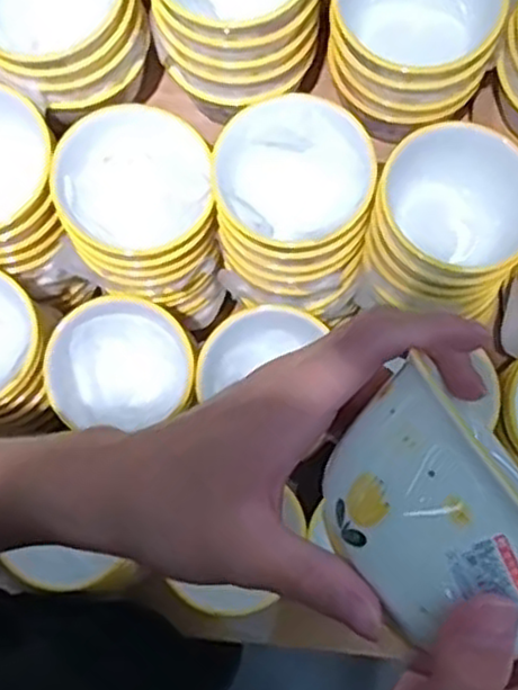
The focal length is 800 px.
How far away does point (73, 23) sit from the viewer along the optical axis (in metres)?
0.618

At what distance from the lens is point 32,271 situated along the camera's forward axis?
2.249 ft

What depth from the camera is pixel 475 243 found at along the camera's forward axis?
636 mm

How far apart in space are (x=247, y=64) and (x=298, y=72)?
5.4 cm

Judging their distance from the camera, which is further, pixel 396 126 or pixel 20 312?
pixel 20 312

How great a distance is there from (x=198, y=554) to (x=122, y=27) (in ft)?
1.419

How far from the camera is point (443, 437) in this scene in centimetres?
25.5

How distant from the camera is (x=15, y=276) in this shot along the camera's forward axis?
0.674 m

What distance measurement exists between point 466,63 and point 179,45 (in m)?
0.199

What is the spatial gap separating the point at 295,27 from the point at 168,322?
0.252m

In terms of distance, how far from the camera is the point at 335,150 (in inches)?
24.00

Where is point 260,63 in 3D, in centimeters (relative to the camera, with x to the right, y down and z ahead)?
(0.2, -19.6, 57.4)

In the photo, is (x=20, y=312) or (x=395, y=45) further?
(x=20, y=312)

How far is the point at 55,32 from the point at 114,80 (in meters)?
0.057

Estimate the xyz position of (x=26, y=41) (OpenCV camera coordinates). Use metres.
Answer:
(-0.172, -0.225, 0.620)

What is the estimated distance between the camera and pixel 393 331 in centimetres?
26.7

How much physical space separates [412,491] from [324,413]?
4.0 cm

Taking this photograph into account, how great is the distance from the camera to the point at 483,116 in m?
0.652

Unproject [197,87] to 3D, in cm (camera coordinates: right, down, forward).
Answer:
(-4.6, -19.6, 62.9)

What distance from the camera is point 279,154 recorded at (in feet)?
1.988
